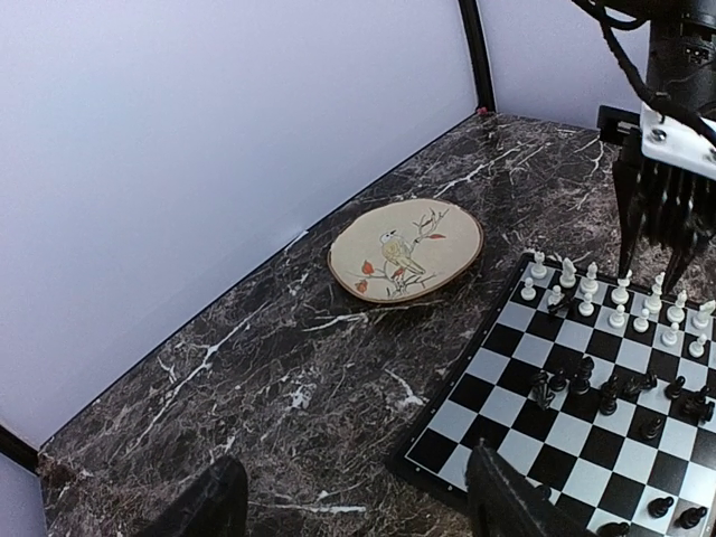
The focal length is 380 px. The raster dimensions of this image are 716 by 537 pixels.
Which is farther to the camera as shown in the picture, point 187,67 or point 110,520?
point 187,67

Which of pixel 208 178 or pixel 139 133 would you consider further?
pixel 208 178

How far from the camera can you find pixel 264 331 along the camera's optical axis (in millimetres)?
479

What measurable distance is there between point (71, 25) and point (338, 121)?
446 millimetres

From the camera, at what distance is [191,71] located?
443 millimetres

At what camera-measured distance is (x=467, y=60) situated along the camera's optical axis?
770 mm

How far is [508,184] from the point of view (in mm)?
556

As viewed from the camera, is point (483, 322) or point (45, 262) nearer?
point (483, 322)

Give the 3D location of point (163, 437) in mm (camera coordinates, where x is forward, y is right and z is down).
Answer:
(391, -220, 200)

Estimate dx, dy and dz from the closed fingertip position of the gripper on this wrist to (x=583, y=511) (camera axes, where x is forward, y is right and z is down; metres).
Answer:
(0.112, 0.168, 0.122)

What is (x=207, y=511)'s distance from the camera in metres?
0.065

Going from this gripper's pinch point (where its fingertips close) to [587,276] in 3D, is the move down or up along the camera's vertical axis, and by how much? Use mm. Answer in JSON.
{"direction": "up", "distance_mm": 47}

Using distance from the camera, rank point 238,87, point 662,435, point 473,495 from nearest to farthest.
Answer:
point 473,495
point 662,435
point 238,87

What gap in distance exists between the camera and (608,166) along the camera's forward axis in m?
0.514

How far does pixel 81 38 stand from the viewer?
332 millimetres

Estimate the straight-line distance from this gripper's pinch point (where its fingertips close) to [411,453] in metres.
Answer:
0.227

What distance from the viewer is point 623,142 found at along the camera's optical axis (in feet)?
0.530

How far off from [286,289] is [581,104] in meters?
0.710

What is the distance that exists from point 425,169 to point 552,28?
0.425 metres

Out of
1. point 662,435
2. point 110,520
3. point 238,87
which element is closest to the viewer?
point 662,435

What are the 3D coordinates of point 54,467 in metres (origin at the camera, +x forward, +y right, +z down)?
(0.390, -0.426, 0.285)

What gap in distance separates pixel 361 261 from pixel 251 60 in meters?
0.333

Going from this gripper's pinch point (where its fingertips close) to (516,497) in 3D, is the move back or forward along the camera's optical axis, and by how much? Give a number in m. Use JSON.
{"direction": "back", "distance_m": 0.027}

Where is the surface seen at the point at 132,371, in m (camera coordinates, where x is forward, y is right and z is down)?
(0.496, -0.321, 0.151)

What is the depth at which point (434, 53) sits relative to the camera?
70.0cm

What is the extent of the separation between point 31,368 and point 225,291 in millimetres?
340

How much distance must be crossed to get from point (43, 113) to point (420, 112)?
26.12 inches
